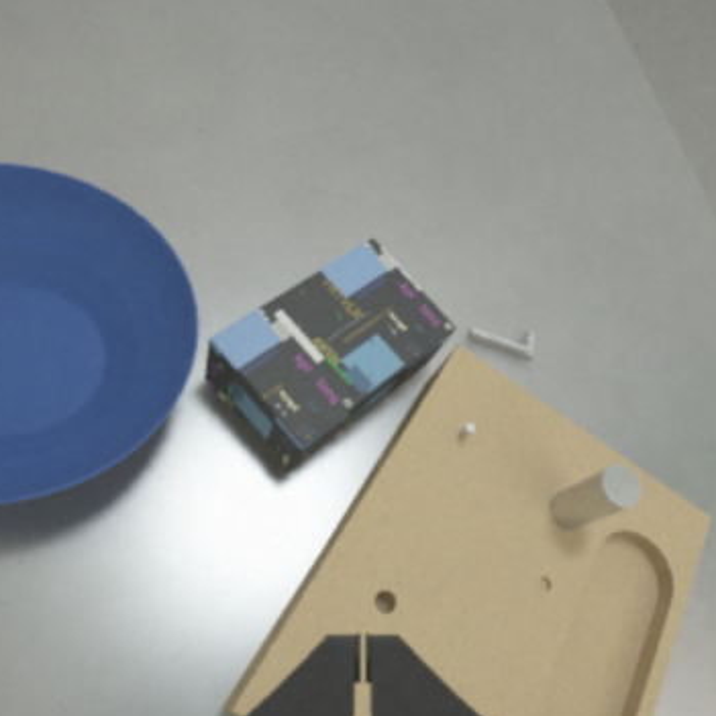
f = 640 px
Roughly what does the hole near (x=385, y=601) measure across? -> approximately 10mm
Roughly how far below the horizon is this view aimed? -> approximately 58 degrees
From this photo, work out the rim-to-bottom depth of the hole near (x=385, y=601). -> approximately 11mm
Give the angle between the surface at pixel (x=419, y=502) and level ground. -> approximately 0 degrees
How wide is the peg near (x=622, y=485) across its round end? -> approximately 20mm
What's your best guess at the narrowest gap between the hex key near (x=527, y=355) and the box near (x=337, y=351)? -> approximately 35mm
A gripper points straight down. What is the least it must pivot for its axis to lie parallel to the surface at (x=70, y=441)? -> approximately 52 degrees
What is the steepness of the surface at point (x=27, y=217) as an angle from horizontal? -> approximately 42 degrees
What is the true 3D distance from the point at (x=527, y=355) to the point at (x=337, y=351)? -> approximately 149mm
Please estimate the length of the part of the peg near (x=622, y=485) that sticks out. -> approximately 46mm
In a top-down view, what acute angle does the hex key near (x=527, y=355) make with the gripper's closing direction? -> approximately 12 degrees
